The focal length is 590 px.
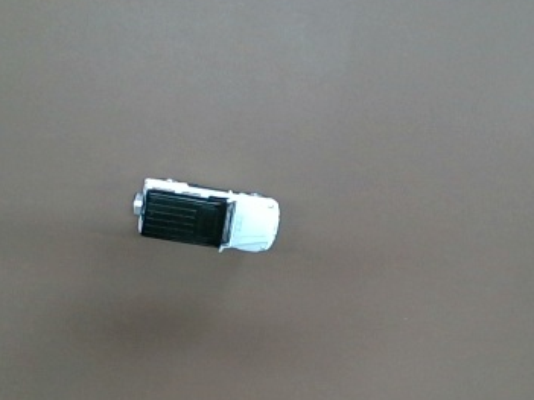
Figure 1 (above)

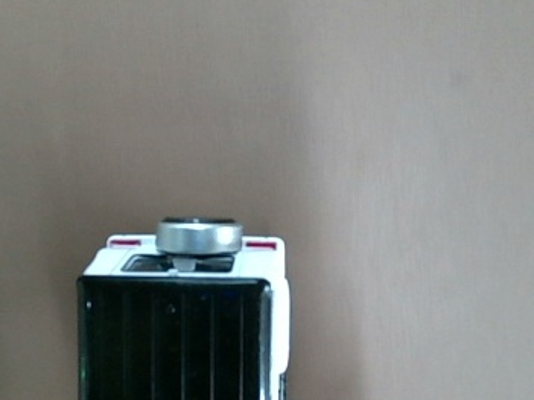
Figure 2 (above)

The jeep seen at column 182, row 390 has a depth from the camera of 4.7 inches.
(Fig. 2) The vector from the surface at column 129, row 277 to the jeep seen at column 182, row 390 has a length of 1.0 inches.
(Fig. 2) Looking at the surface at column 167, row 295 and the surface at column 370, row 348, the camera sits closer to the surface at column 167, row 295.
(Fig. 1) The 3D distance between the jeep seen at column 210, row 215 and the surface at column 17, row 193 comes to 7.4 inches.
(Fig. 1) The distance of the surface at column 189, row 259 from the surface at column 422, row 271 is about 8.9 inches.
